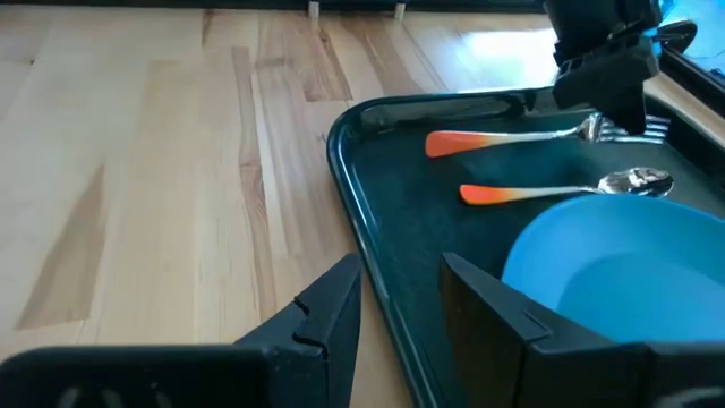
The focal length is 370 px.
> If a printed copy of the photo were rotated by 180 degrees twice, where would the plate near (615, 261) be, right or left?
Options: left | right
right
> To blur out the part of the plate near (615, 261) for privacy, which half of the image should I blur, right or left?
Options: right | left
right
